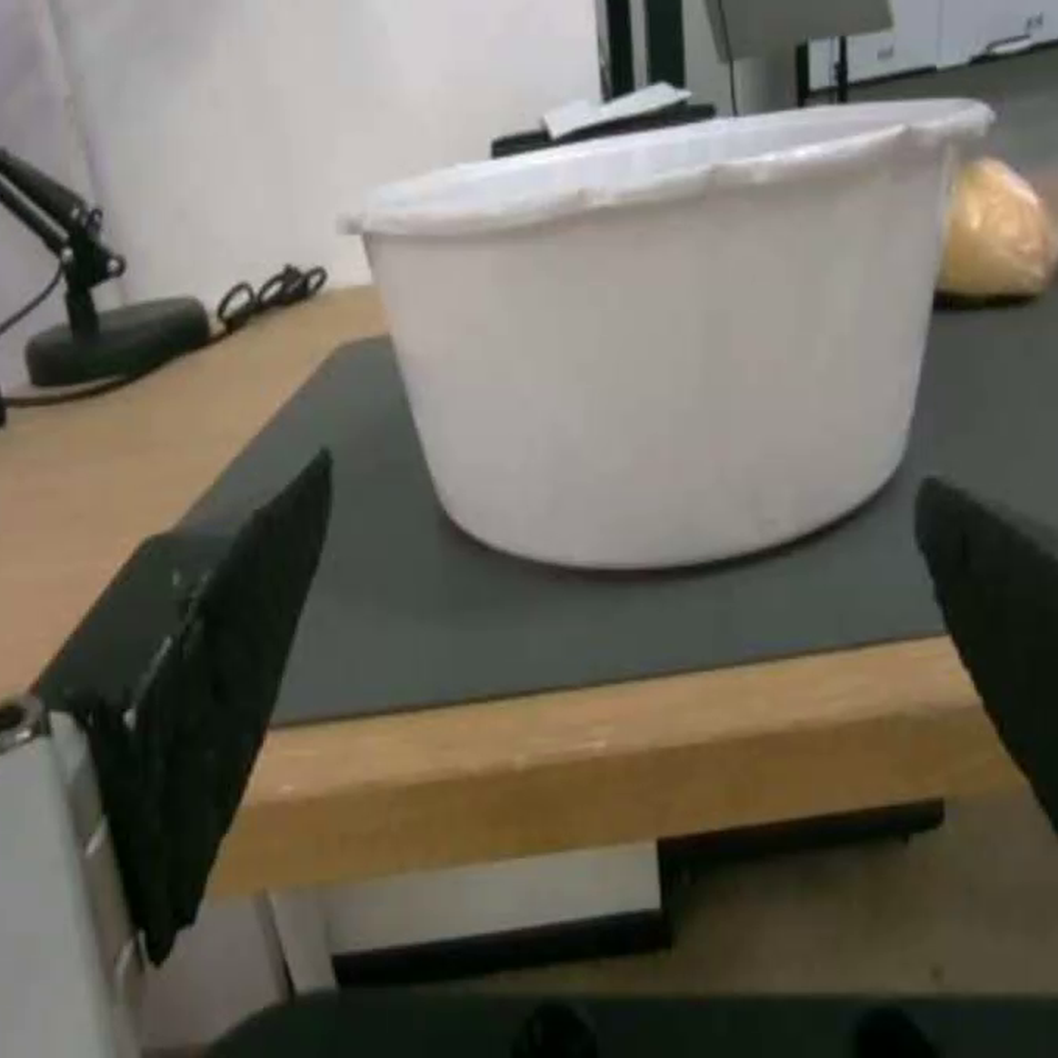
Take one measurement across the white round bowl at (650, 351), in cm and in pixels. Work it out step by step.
Physical size ≈ 17.6 cm
Opposite edges: (406, 393), (933, 303)
Apparent size = √((933 - 406)² + (393 - 303)²) = 535 px
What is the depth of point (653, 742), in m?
0.203
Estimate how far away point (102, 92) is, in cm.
77.1
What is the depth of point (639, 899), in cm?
112.0
